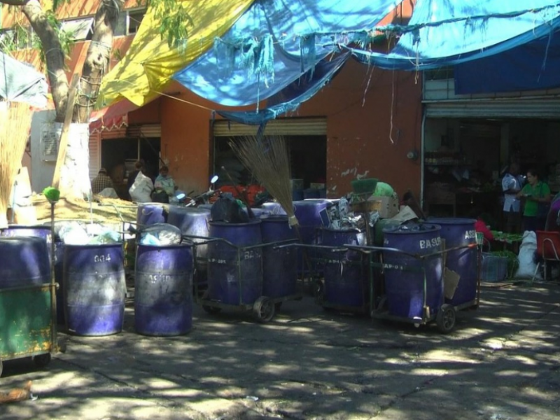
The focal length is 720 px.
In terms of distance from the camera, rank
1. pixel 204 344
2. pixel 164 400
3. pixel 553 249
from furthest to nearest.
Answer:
pixel 553 249 > pixel 204 344 > pixel 164 400

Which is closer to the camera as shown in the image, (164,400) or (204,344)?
(164,400)

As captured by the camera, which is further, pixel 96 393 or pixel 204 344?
pixel 204 344

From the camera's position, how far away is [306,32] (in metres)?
11.5

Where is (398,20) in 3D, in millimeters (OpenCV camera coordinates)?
(2137, -3410, 13023)

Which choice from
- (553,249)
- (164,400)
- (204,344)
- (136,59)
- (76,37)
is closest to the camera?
(164,400)

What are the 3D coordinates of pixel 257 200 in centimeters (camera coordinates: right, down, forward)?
(-40, -17, 1273)

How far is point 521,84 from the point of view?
11.2 metres

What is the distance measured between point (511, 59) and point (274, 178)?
198 inches

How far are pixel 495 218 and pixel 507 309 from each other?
564 centimetres

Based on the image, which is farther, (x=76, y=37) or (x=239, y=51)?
(x=76, y=37)

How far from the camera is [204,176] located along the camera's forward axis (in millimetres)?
16375

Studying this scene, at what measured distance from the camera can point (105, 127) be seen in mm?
16859

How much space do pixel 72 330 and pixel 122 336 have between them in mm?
505

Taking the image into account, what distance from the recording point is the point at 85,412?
16.9 ft

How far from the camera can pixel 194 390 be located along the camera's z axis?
5.66 m

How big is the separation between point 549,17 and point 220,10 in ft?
22.4

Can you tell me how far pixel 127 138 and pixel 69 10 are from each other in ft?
12.6

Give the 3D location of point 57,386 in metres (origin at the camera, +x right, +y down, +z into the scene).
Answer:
(-1.77, 1.39, 5.73)

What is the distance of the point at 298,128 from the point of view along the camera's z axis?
1495 cm

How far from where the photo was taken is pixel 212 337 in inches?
290

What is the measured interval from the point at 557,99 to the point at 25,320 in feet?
29.1

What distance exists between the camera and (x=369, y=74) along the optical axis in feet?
44.5
